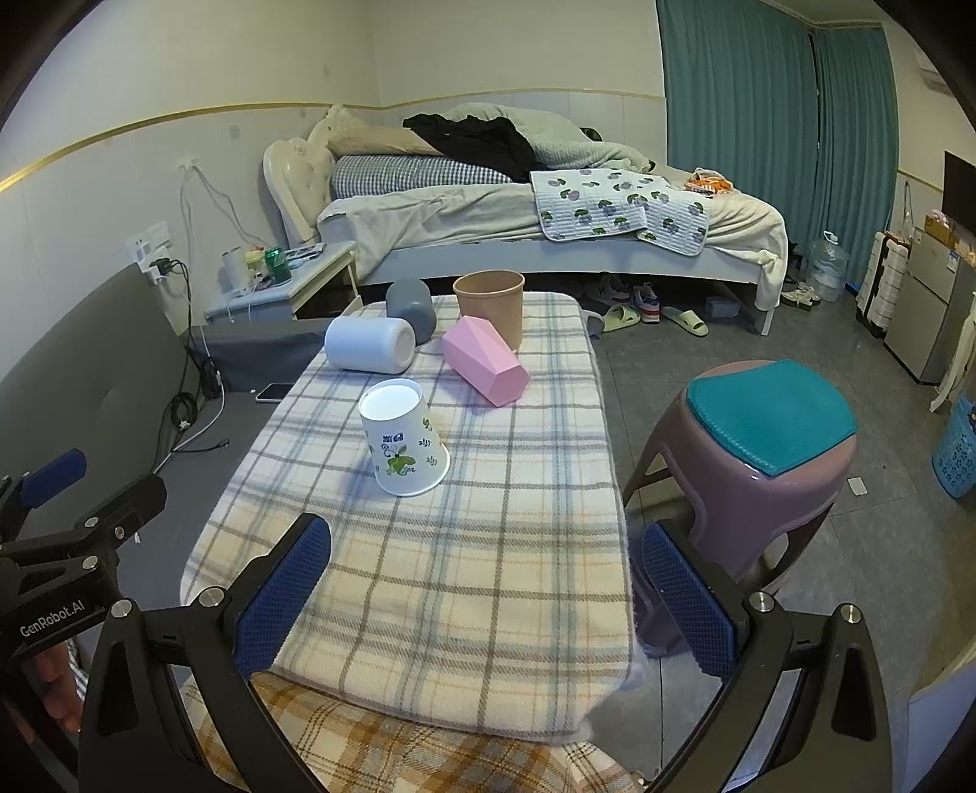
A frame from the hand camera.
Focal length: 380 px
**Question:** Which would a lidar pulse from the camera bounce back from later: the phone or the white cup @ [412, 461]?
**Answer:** the phone

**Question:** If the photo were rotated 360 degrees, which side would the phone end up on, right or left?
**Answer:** left

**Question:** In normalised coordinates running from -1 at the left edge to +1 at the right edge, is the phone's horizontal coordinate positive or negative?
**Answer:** negative

